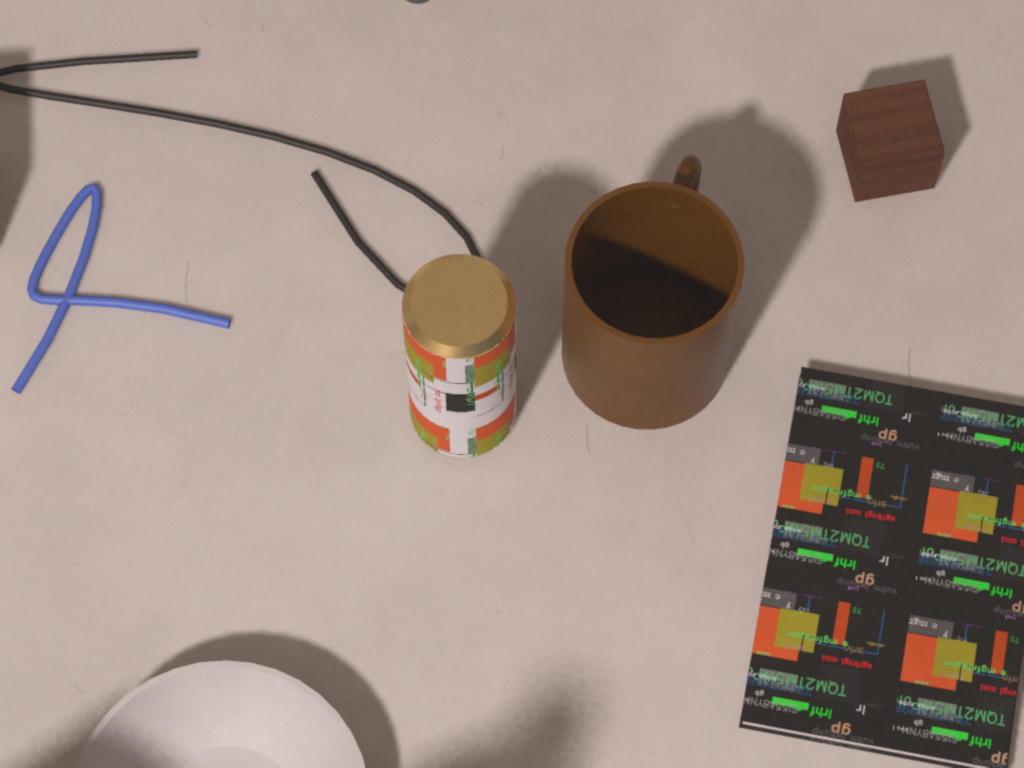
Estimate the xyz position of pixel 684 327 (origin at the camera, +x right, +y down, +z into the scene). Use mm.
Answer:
(87, -29, 1545)

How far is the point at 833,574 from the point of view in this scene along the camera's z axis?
1485mm

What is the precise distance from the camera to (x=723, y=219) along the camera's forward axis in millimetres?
1453

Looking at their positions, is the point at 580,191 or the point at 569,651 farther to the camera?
the point at 580,191

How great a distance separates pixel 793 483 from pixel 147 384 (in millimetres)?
328

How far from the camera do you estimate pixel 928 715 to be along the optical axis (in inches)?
57.38

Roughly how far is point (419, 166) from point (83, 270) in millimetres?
181

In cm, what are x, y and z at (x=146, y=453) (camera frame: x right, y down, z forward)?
(-18.2, 3.5, 152.2)

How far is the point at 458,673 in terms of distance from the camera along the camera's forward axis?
58.20 inches

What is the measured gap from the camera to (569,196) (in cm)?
157.8

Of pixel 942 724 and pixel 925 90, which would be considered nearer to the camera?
pixel 942 724

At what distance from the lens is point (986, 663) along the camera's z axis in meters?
1.47

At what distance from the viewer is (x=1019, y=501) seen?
150.0 cm

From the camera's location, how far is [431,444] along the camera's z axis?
1.51 metres

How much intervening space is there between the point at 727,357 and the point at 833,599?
0.13m

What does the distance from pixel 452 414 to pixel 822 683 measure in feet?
0.72

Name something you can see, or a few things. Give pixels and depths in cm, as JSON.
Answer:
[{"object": "block", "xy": [889, 140], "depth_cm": 154.2}]
